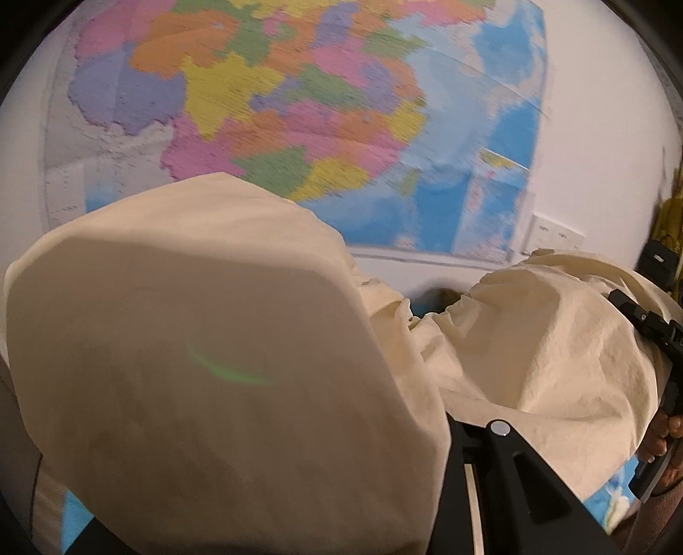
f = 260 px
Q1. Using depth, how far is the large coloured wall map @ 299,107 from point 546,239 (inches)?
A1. Roughly 20.2in in a straight line.

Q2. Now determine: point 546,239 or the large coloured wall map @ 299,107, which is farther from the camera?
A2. The farther one is point 546,239.

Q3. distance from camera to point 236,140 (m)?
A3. Roughly 0.259m.

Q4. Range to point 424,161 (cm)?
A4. I'd say 30.6cm.

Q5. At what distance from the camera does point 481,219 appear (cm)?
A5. Maybe 36.8cm.

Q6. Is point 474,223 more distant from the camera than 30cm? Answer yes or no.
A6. yes

